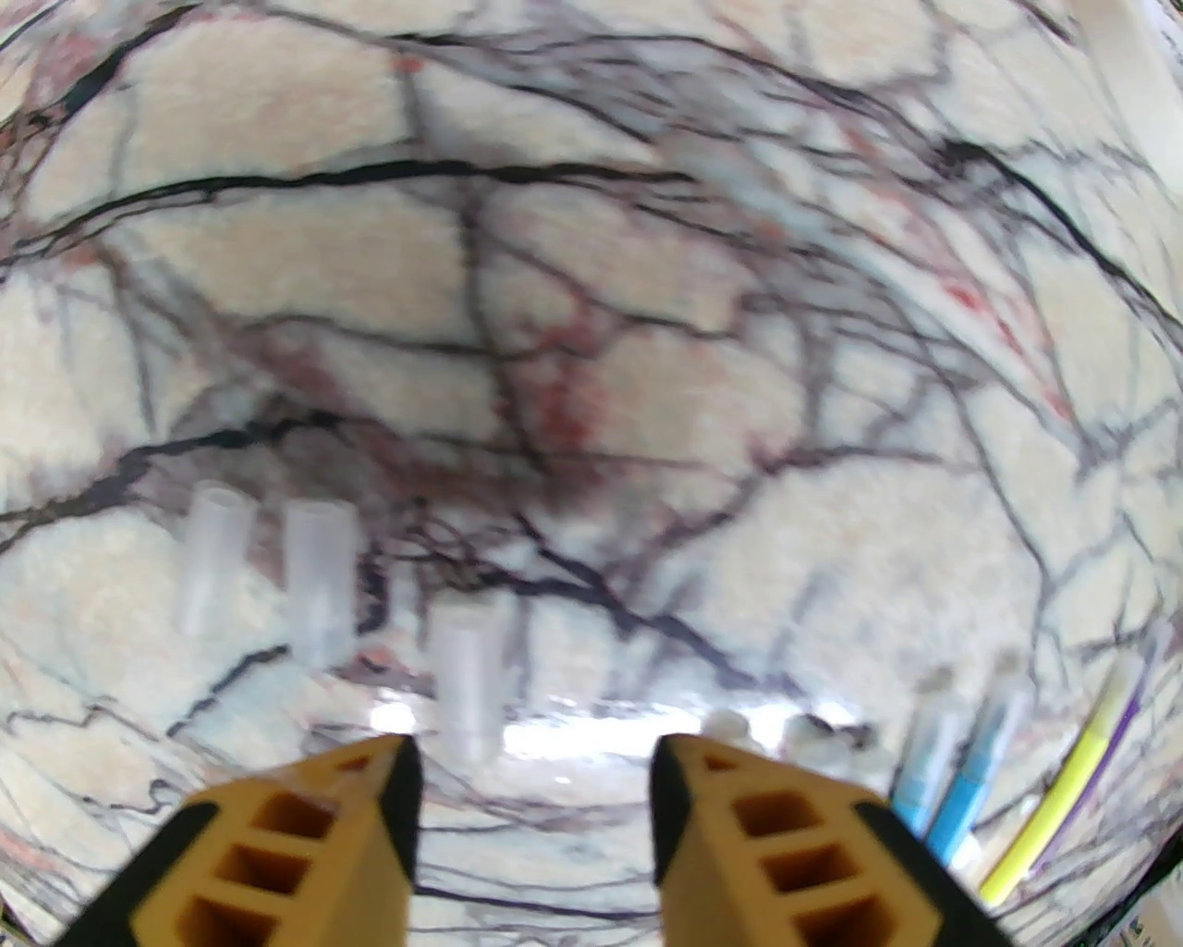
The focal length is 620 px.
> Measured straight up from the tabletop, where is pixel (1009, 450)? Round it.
0 cm
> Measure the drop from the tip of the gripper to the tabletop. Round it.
4 cm
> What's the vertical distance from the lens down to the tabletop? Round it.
13 cm
